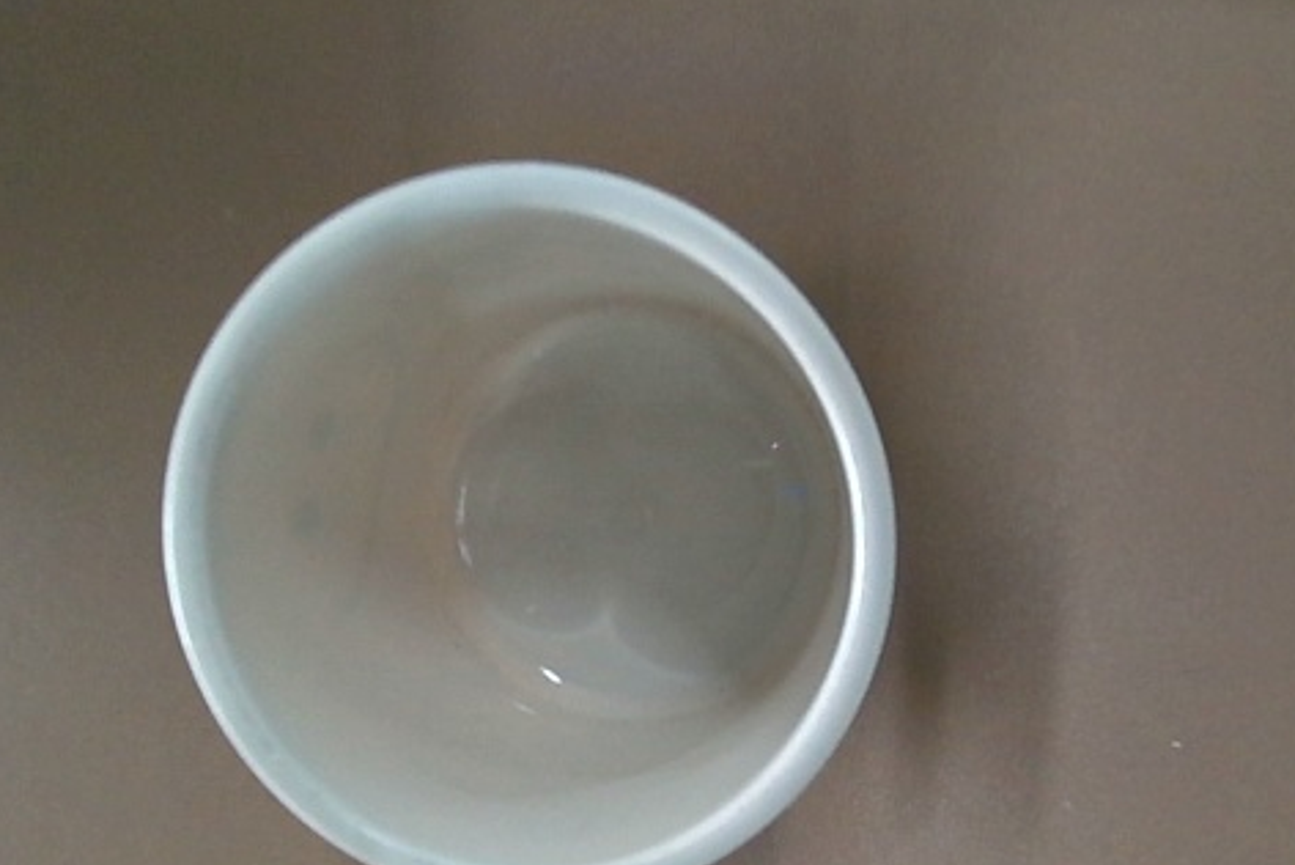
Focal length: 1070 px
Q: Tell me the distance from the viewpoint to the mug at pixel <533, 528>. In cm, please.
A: 22.1 centimeters
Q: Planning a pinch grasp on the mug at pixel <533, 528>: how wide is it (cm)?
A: 9.5 centimeters
